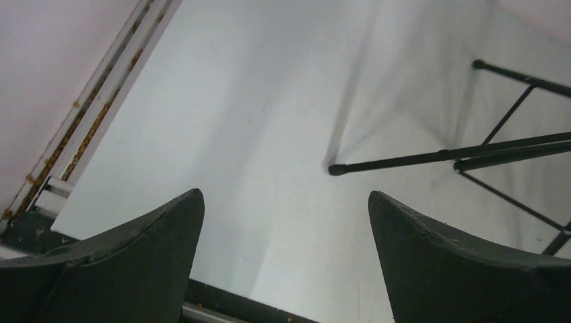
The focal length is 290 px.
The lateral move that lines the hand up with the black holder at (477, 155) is 22.9 centimetres right.
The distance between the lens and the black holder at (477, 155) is 34.2 centimetres.
